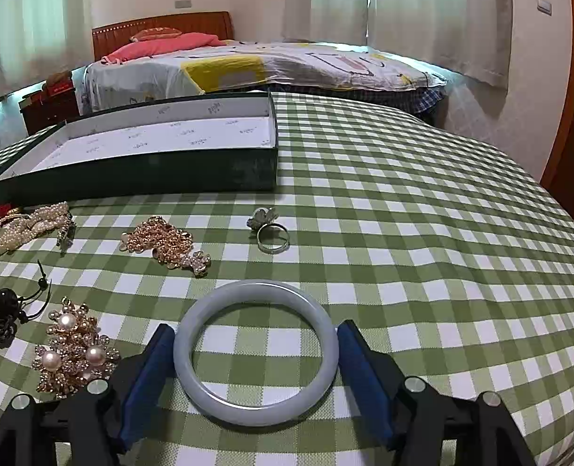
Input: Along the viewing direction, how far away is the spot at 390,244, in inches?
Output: 7.0
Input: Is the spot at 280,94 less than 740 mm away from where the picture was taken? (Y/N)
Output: Y
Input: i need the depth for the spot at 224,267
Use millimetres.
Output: 155
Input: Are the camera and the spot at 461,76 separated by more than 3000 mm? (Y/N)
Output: N
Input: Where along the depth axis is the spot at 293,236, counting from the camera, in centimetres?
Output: 17.9
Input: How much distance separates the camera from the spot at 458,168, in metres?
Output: 0.303
